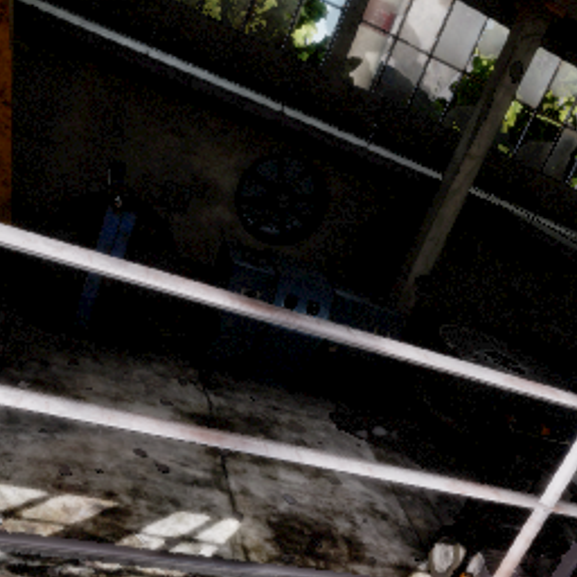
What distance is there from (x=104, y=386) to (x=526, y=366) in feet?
19.9

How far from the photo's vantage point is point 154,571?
731 cm

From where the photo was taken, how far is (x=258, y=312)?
120 centimetres

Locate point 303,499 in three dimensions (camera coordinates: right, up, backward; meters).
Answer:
(0.23, -2.90, -9.55)

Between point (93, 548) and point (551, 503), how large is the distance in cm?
97

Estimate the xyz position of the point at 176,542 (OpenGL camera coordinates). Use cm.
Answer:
(-120, -282, -783)

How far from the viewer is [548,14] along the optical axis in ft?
45.2

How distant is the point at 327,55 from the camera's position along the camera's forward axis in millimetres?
16589

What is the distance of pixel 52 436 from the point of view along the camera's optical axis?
895 centimetres

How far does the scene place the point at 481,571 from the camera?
322 inches

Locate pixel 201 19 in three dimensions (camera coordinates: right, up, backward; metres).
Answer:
(-1.63, 5.34, -15.81)

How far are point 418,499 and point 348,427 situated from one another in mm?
1969

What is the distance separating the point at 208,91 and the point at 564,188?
1004cm

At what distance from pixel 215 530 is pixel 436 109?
20275mm

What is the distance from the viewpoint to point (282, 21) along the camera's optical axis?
2130 cm

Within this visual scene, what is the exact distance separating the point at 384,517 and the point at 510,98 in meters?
8.93

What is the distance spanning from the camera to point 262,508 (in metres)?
9.02

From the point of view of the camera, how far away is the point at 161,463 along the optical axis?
30.2 ft
